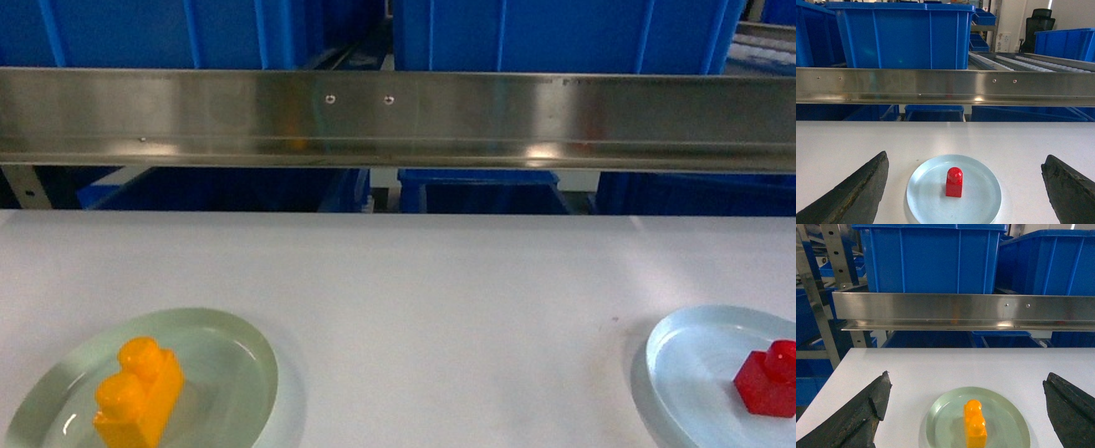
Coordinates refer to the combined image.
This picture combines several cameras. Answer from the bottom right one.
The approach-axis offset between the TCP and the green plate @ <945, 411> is 0.18 metres.
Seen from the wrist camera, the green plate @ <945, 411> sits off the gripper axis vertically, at 0.24 metres down.
